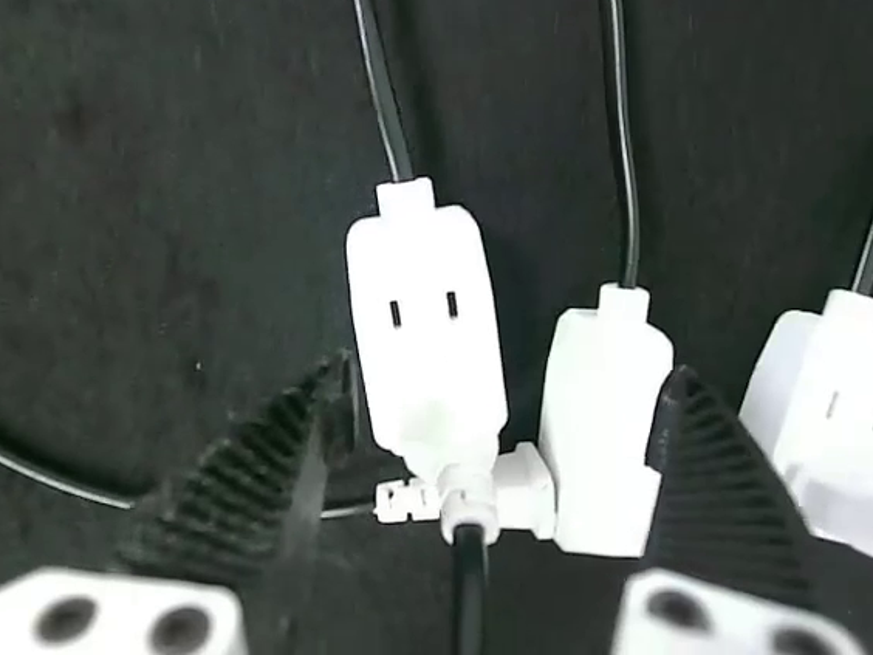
**Question:** Measure longest side of the white outlet. In cm, please. No need to be exact.
**Answer:** About 6 cm

**Question:** Ignore everything else; how wide is the white outlet in cm? No need to be exact.
**Answer:** About 3 cm

